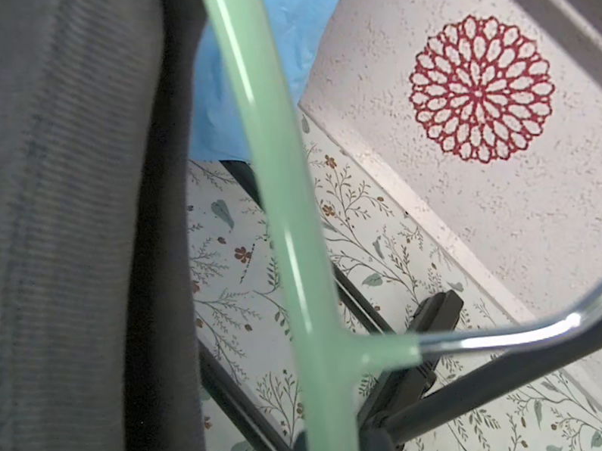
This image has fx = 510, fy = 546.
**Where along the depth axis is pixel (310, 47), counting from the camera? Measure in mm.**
about 467 millimeters

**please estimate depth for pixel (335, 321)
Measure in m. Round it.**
about 0.08 meters

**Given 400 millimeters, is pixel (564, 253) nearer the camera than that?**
no

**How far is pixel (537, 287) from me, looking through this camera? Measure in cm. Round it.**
about 67 centimeters

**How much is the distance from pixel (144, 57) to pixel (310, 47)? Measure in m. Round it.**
about 0.41 meters

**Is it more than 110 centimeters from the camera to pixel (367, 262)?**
no

